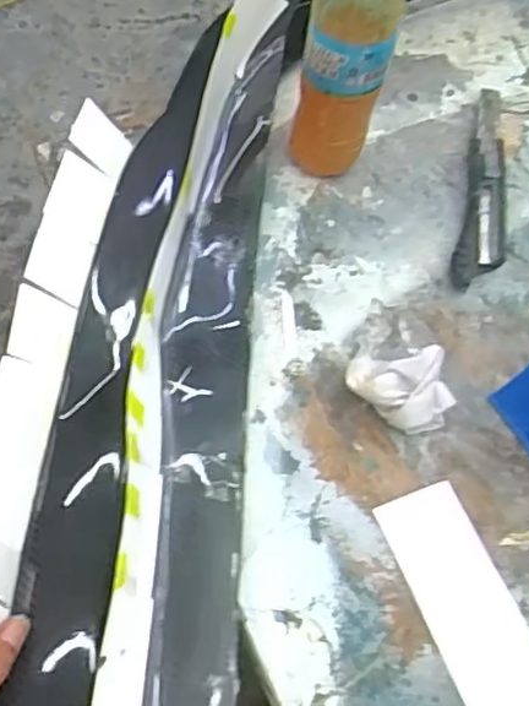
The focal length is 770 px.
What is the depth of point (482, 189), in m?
0.62
